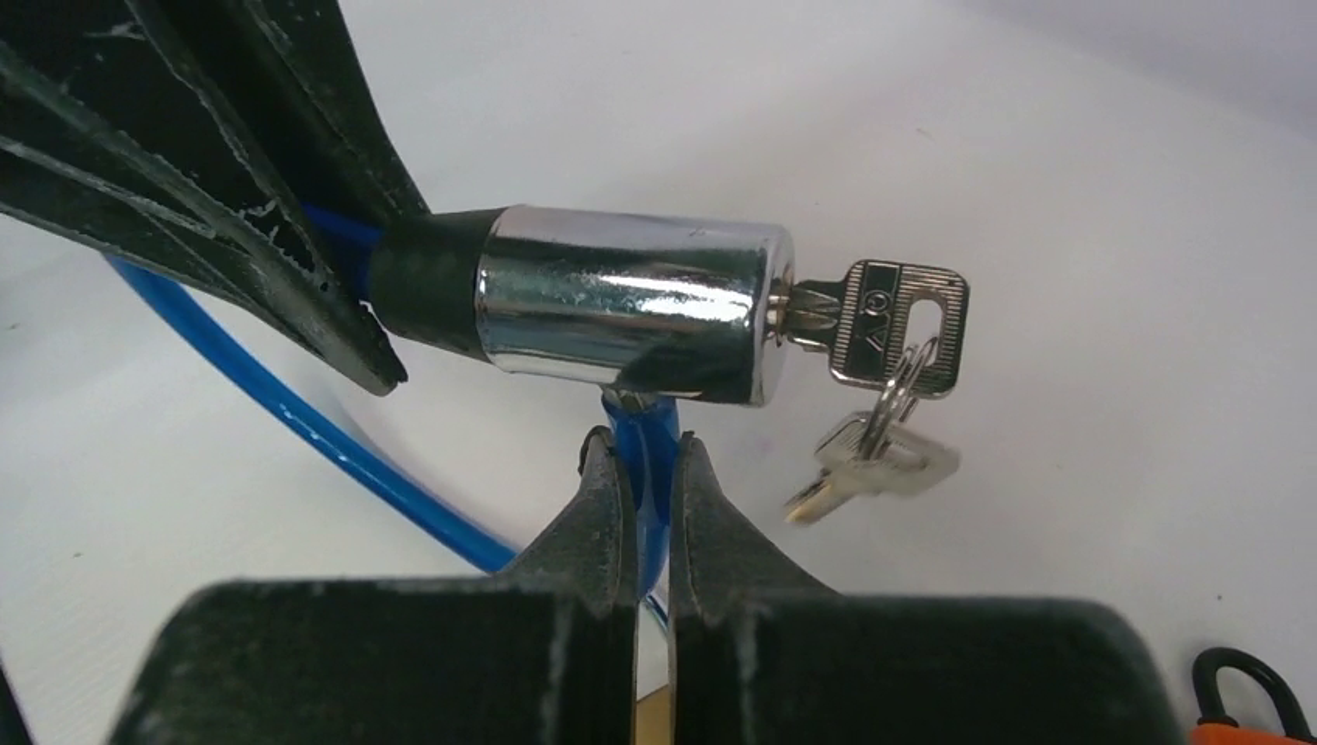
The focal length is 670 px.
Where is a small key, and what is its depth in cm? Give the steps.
Pixel: (848, 317)
Edges: (785, 312), (962, 337)
Size in the image = sqrt((962 - 785)^2 + (337 - 312)^2) = 179 px
Real size: about 2.4 cm
Depth = focal length * real size / size in the image = 670 * 2.4 / 179 = 9.0 cm
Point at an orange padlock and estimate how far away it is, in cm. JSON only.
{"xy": [1213, 658], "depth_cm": 23.7}
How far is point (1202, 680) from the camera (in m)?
0.233
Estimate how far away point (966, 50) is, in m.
0.517
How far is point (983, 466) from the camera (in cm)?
29.1
